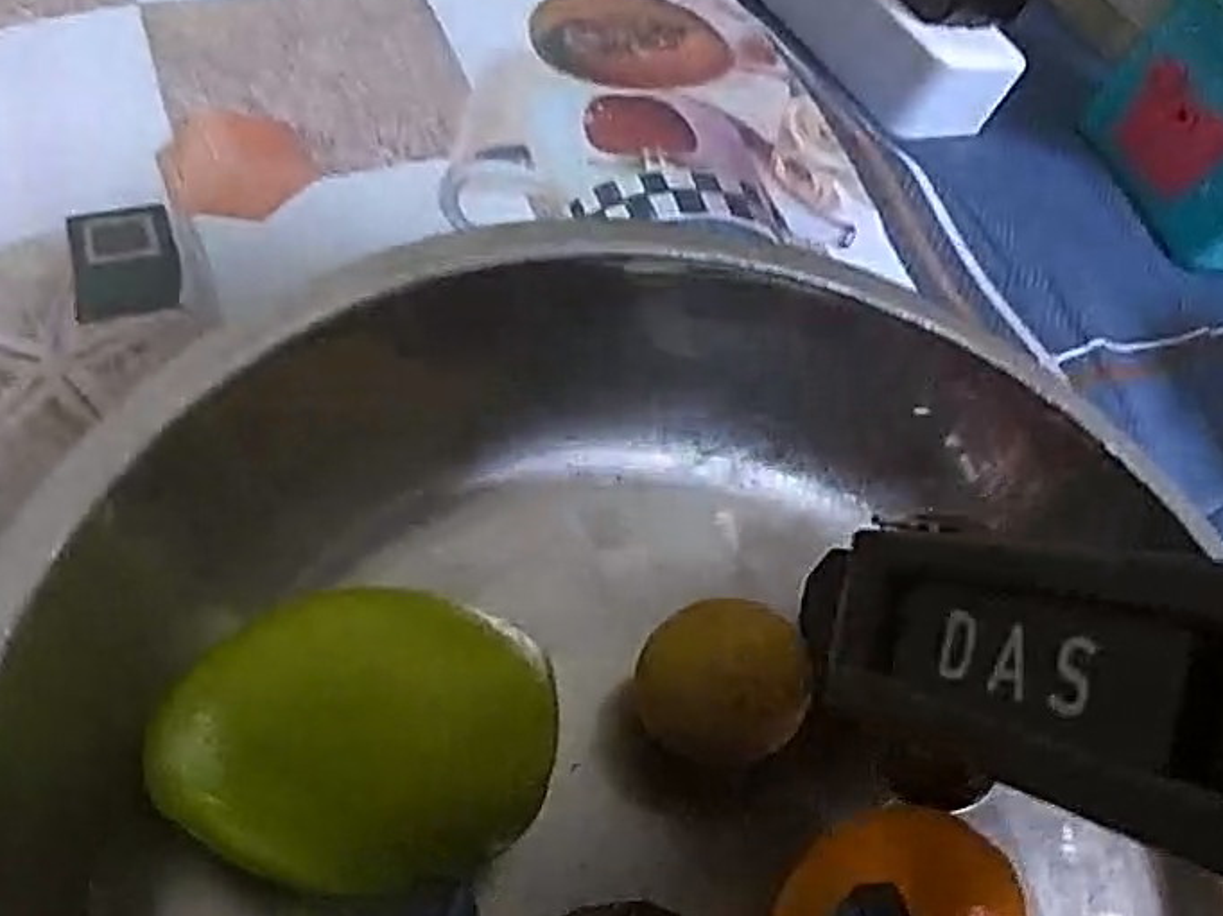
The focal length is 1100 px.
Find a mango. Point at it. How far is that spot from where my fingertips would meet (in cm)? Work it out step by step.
Where the fingertips would meet: pixel (642, 905), depth ~ 13.1 cm
Mango: pixel (370, 735), depth ~ 12.6 cm
Ahead = object depth - fingertip depth = 12.6 - 13.1 = -0.5 cm
Right of the fingertips ~ -3.2 cm
Down from the fingertips ~ -2.1 cm
Distance = sqrt(ahead**2 + right**2 + down**2) = sqrt((-0.5)**2 + (-3.2)**2 + (-2.1)**2) = 3.9 cm
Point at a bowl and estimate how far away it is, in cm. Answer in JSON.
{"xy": [599, 429], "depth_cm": 18.7}
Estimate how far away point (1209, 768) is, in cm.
6.4
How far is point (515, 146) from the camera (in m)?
0.216
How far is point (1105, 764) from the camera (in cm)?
6.8
